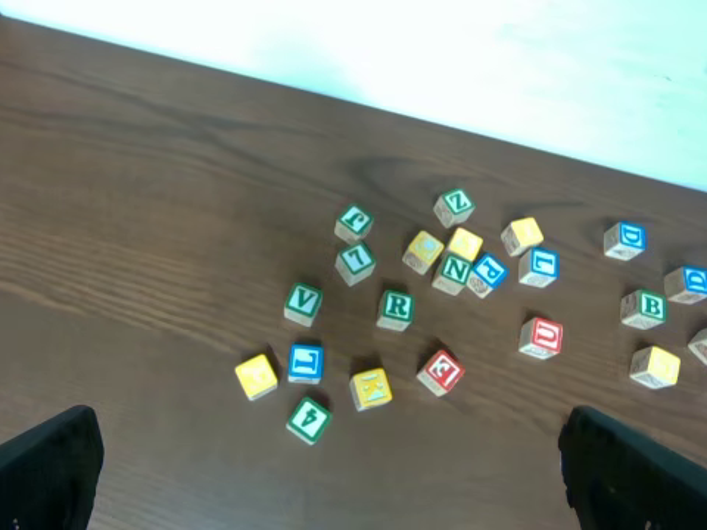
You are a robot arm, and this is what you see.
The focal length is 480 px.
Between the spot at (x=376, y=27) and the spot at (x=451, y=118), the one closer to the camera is the spot at (x=376, y=27).
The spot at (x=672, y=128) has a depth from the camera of 57 cm.
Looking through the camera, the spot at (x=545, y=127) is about 60 cm away.
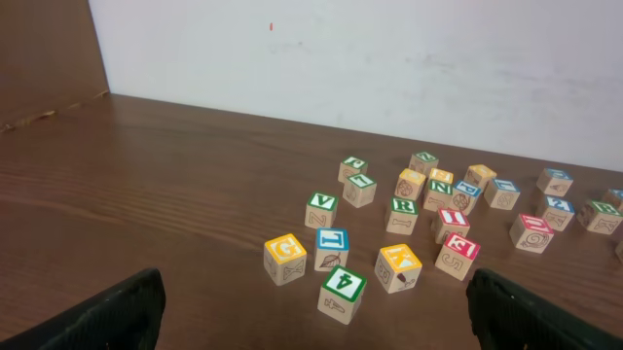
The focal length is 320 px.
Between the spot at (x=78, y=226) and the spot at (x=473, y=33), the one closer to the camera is the spot at (x=78, y=226).
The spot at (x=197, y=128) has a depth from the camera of 56 cm.
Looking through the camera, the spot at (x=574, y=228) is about 41 cm away.
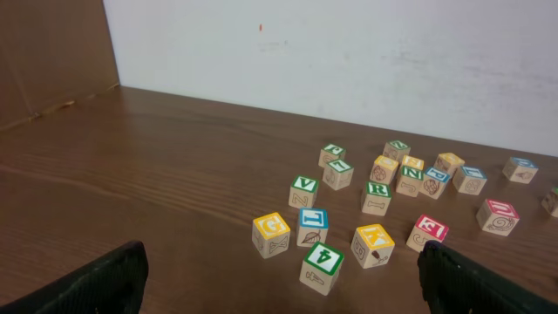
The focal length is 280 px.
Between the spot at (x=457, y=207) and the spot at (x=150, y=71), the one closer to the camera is the spot at (x=457, y=207).
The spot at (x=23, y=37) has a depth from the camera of 47 cm.
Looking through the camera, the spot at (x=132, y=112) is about 57 cm away.
